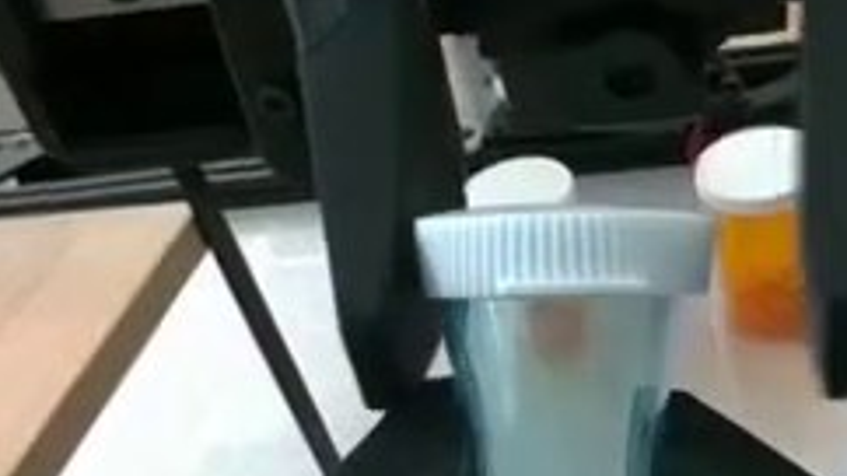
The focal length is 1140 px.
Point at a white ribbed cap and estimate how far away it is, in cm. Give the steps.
Position in the image: (575, 250)
Endpoints: (422, 256), (709, 247)
Span in the image = sqrt((709 - 422)**2 + (256 - 247)**2) = 287 px
Actual span ~ 2.5 cm
Depth = focal length * actual span / span in the image = 1140 * 2.5 / 287 = 9.9 cm
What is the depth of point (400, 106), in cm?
12.2
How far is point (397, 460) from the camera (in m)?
0.087
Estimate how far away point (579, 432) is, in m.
0.097
